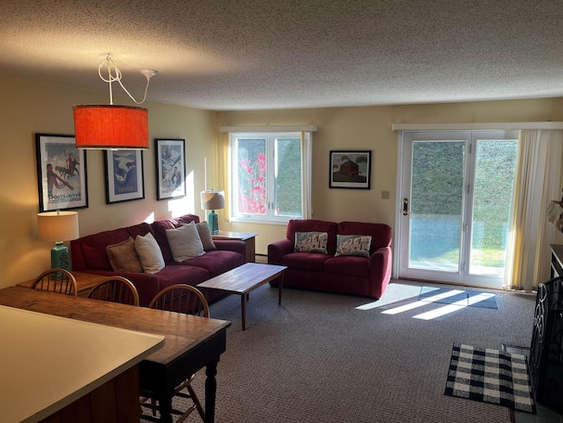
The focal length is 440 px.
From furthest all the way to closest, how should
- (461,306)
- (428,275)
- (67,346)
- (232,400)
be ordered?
1. (428,275)
2. (461,306)
3. (232,400)
4. (67,346)

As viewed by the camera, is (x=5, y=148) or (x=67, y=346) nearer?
(x=67, y=346)

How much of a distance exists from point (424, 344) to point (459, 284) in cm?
207

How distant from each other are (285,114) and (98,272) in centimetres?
353

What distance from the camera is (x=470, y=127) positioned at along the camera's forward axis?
5353 mm

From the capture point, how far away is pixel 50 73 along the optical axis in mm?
3668

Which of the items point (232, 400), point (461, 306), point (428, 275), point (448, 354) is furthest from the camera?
point (428, 275)

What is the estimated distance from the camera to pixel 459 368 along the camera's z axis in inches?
138

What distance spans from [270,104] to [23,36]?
3.66m

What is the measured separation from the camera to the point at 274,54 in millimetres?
2902

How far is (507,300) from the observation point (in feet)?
16.8

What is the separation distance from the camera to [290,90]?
14.9ft

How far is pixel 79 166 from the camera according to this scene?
4.52m

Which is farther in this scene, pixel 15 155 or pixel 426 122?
pixel 426 122

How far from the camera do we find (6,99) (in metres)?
3.81

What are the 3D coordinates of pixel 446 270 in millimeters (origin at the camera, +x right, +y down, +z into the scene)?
(2199, 784, 5799)

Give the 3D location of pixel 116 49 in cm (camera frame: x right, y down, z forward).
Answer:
(-104, -102, 276)

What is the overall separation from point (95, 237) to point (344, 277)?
2.83 meters

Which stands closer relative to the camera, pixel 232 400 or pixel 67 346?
pixel 67 346

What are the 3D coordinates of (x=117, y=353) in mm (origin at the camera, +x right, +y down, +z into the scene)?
(-623, 540, 1666)

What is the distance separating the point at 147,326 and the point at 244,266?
108 inches

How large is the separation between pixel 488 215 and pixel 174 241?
3.92 meters

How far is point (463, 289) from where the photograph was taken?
5.54 m
